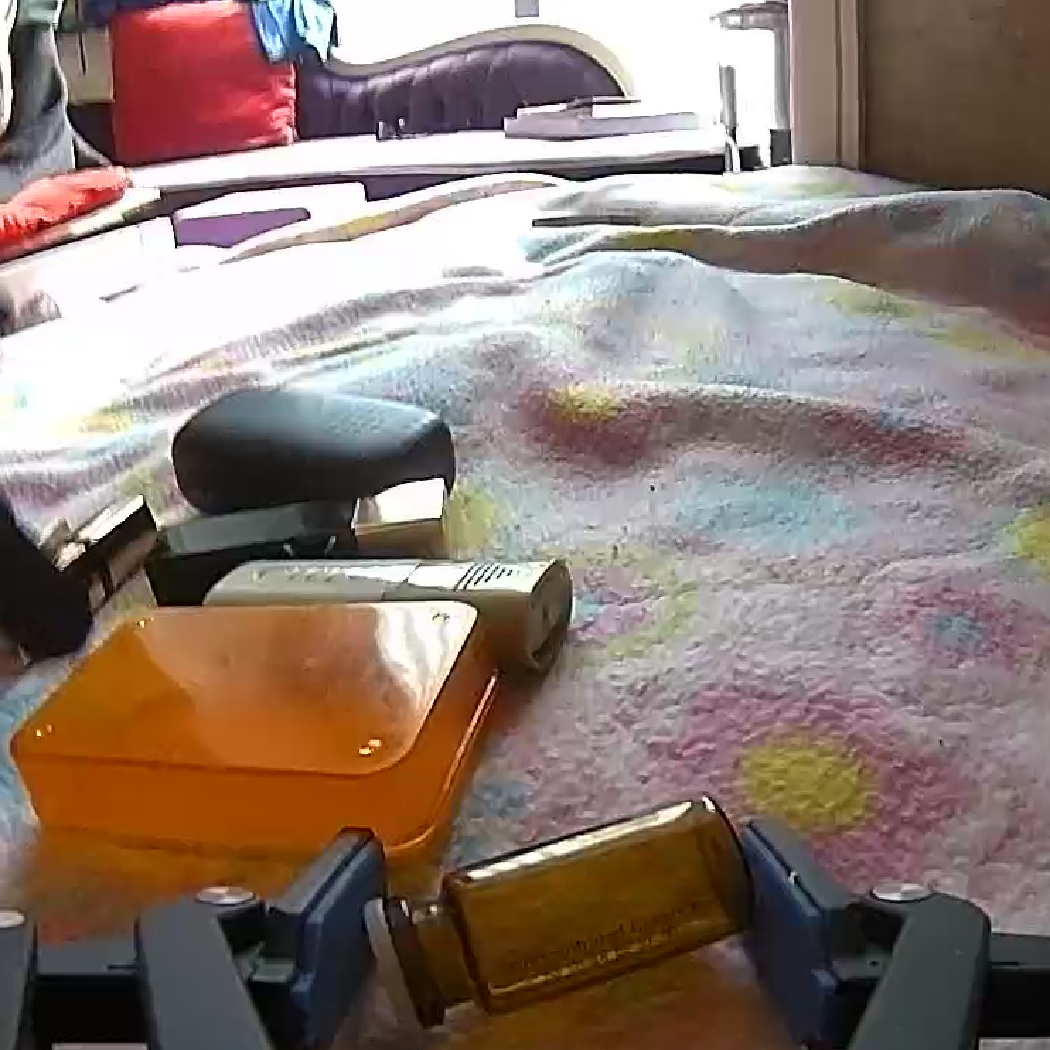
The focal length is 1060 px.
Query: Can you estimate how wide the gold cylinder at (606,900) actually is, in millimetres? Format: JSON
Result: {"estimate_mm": 18}
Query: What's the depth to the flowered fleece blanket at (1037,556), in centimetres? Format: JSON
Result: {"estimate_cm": 23.3}
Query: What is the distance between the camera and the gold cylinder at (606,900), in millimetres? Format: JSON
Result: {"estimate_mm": 125}
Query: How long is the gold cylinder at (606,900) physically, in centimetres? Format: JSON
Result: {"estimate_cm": 4.4}
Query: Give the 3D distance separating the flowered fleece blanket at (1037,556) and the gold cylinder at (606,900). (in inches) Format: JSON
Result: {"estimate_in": 6.2}
